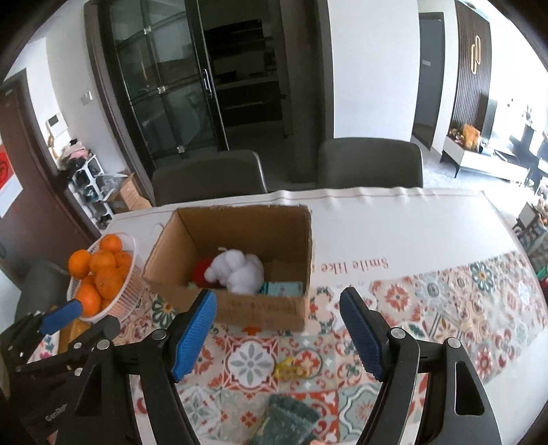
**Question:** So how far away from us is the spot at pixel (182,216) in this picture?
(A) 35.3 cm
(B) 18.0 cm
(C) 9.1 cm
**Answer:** A

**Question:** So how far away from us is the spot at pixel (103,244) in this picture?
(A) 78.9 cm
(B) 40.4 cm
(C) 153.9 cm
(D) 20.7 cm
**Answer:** B

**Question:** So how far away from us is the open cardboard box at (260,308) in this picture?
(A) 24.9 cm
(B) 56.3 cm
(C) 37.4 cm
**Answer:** A

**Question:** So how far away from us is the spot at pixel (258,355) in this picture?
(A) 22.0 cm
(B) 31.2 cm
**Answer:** B

